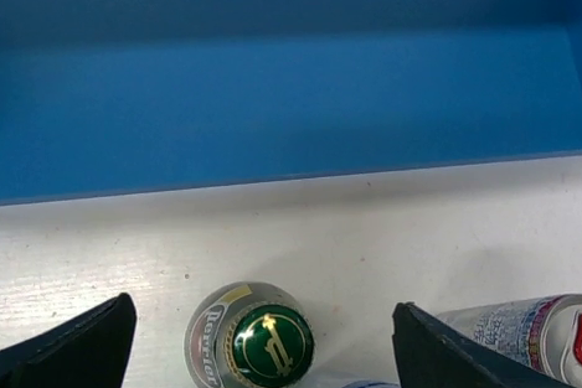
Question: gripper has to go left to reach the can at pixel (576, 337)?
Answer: Nope

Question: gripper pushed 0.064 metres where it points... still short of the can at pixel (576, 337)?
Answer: Nope

